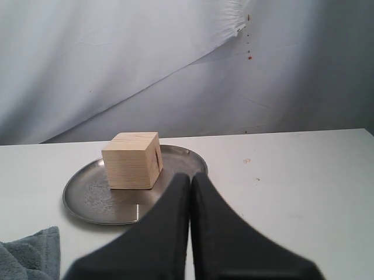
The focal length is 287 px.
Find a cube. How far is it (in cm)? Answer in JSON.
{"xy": [131, 161], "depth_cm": 49.1}
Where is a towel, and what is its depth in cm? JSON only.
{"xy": [29, 256], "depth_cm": 32.8}
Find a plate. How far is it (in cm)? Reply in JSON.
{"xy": [90, 196], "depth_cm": 50.7}
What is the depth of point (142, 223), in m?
0.076
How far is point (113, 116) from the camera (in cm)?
99.1
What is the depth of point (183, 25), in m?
0.830
